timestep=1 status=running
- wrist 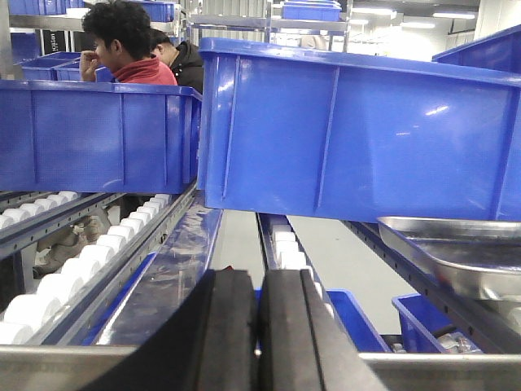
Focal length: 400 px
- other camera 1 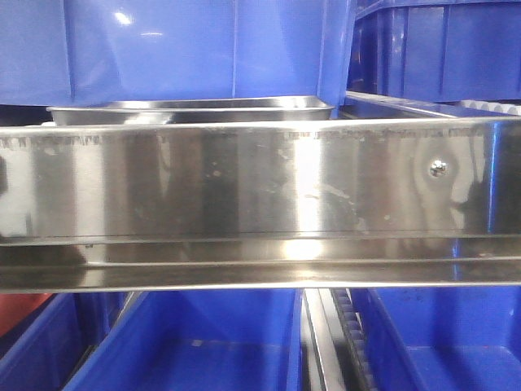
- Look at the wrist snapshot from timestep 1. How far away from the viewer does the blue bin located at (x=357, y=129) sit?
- 42.1 centimeters
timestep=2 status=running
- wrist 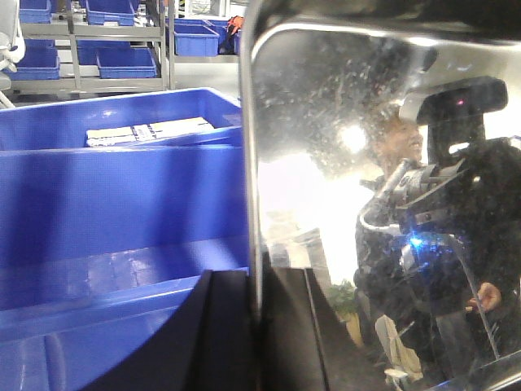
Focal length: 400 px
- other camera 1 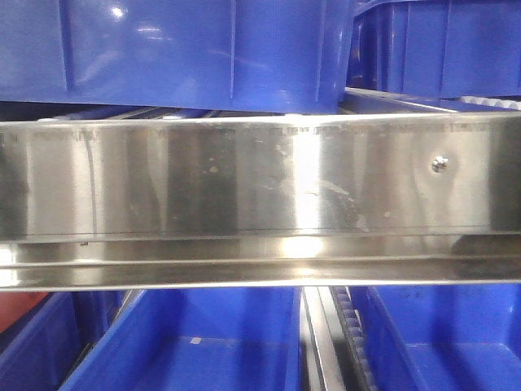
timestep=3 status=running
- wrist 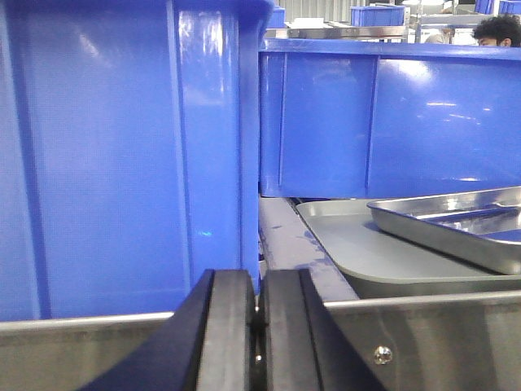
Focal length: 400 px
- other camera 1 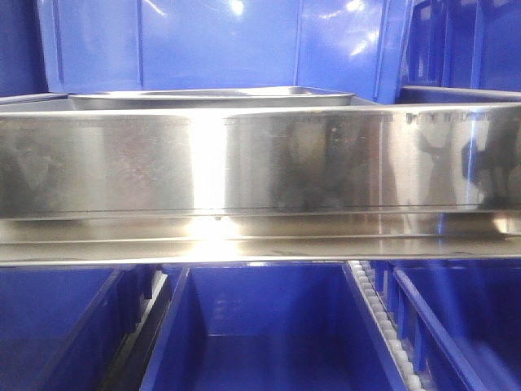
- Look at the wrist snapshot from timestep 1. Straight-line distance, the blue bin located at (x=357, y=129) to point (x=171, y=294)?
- 26.0 centimeters
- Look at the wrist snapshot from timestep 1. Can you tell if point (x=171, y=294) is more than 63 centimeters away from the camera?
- No
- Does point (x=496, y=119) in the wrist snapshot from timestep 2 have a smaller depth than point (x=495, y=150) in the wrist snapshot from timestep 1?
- Yes
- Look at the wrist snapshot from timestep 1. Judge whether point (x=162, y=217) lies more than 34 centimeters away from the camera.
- Yes
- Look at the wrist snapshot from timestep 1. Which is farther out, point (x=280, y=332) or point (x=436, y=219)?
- Point (x=436, y=219)
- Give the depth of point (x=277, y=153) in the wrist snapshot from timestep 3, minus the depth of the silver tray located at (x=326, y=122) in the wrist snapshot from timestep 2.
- 30.6 centimeters
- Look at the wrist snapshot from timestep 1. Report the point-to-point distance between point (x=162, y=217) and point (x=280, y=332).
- 53.6 centimeters
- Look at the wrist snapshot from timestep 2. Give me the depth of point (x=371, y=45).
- 15.2 centimeters
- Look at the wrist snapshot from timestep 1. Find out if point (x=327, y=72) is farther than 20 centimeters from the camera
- Yes
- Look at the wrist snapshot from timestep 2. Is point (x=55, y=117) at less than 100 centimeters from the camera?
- Yes
